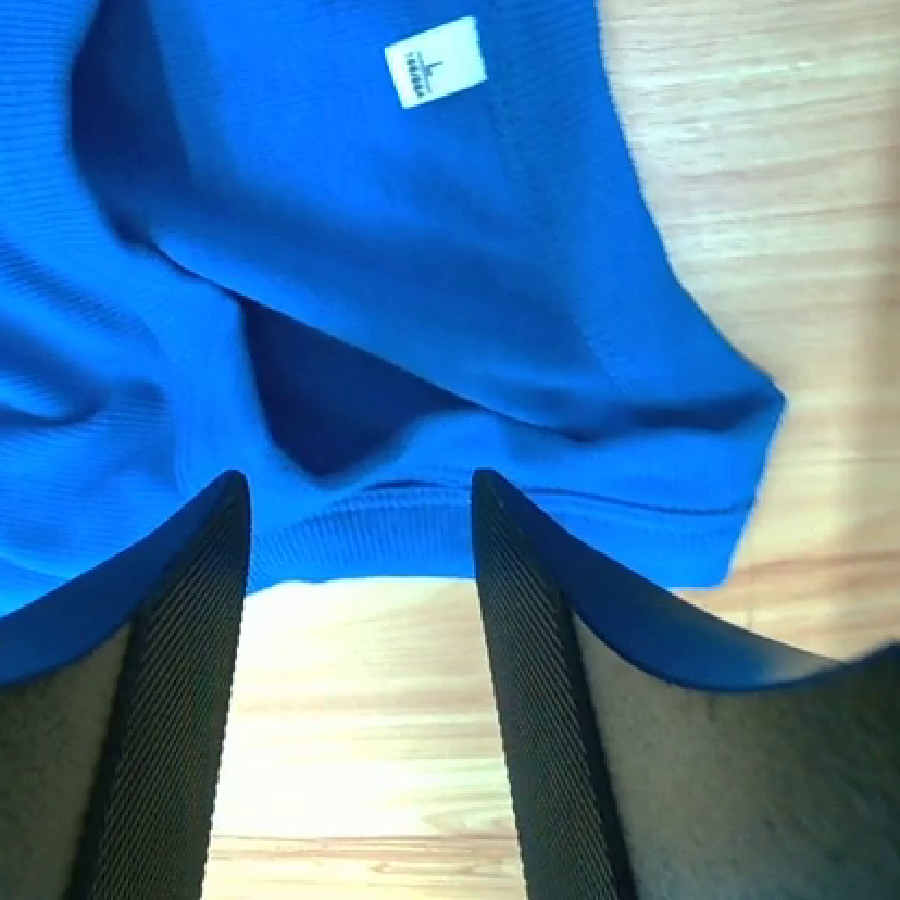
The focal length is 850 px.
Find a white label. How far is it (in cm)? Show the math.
Location: (435, 64)
Edge pixels: (392, 77), (479, 48)
Apparent size = √((479 - 392)² + (77 - 48)²) = 92 px
Real size ≈ 1.6 cm
Depth = focal length × real size / apparent size = 850 × 1.6 / 92 = 14.8 cm
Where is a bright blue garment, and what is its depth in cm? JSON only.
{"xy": [75, 220], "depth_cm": 16.1}
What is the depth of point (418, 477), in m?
0.19
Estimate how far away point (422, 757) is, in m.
0.24
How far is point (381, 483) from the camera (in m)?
0.19
